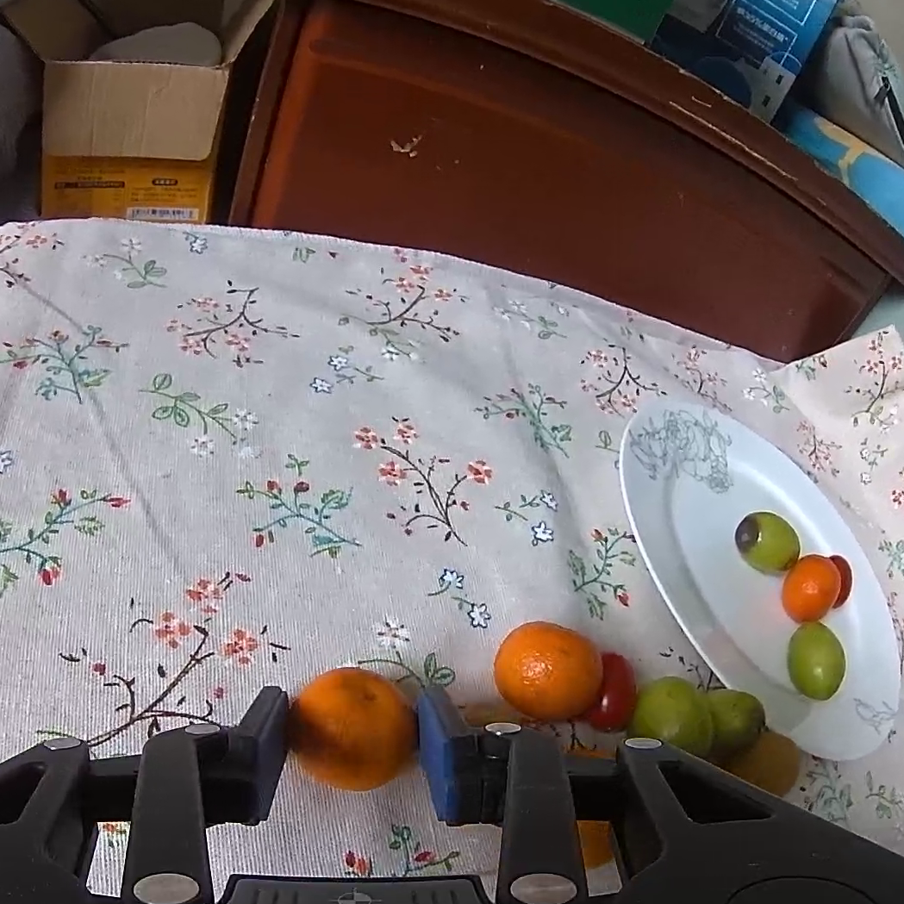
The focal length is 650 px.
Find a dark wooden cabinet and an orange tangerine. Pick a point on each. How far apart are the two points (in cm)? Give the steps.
Dark wooden cabinet: pixel (526, 166), depth ~ 28.2 cm
Orange tangerine: pixel (352, 729), depth ~ 14.2 cm
Offset across the image ~ 25.3 cm
Depth offset = 28.2 - 14.2 = 14.0 cm
Straight-line distance = sqrt(offset across the image**2 + depth offset**2) = sqrt(25.3**2 + 14.0**2) = 28.9 cm
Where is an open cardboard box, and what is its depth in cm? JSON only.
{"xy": [136, 115], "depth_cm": 33.4}
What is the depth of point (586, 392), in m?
0.31
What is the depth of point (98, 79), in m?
0.31
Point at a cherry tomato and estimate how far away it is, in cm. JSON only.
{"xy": [613, 692], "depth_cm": 19.0}
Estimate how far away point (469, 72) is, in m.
0.24
